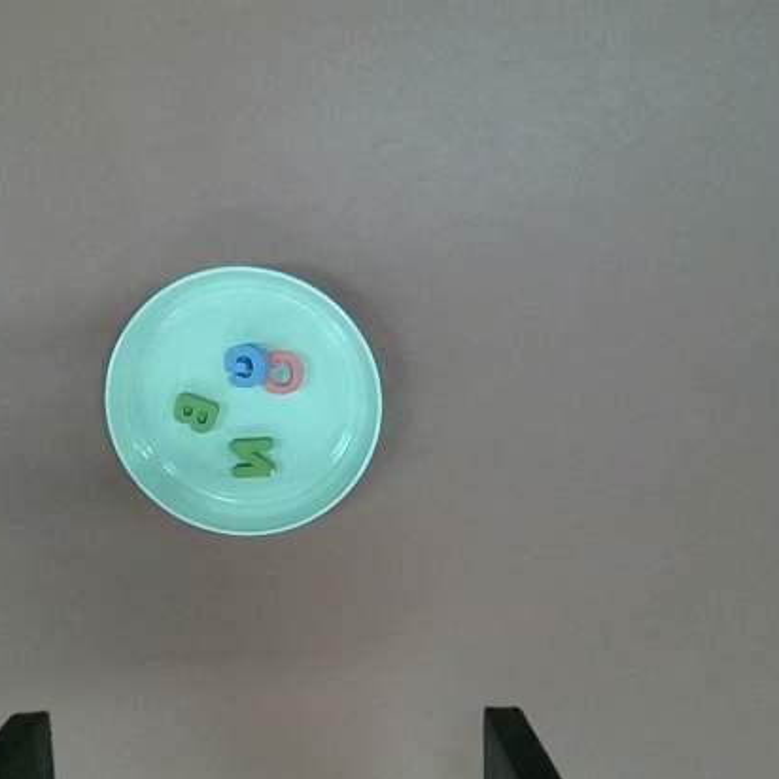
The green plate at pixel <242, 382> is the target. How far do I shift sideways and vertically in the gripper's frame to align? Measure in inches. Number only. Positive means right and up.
(-1.5, 2.8)
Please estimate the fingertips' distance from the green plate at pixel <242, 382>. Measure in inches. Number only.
15.3
